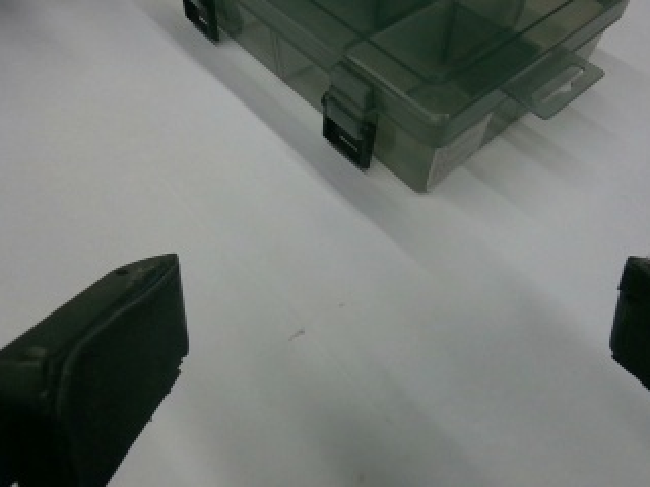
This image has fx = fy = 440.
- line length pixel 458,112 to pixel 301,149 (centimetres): 7.7
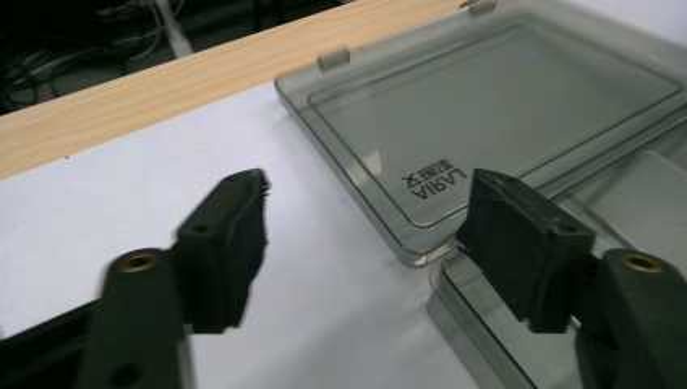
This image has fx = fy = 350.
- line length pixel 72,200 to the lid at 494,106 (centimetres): 24.4
